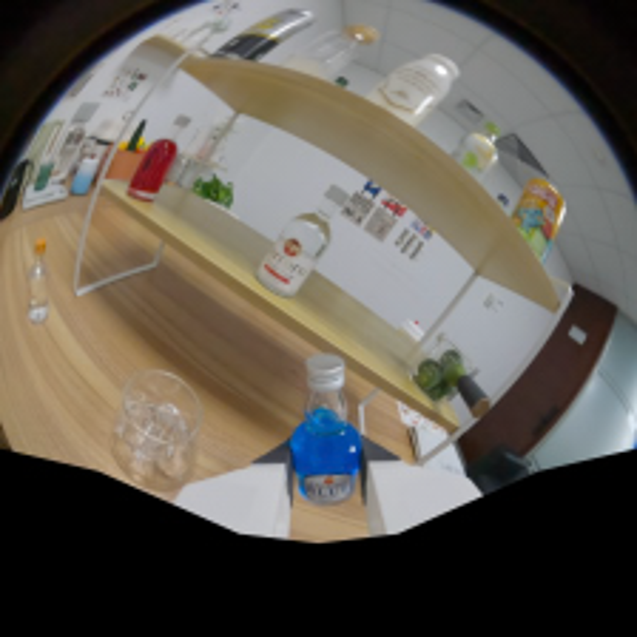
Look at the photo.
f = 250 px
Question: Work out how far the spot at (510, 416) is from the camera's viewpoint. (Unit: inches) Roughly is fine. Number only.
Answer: 81

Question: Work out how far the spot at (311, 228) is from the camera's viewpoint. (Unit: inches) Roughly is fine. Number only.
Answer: 7

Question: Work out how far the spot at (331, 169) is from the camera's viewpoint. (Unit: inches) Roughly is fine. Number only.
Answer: 68

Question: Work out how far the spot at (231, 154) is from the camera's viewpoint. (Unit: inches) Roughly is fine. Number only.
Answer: 58

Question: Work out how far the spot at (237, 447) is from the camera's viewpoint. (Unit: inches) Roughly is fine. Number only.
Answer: 9

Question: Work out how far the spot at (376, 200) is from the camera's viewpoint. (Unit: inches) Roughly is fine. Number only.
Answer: 70

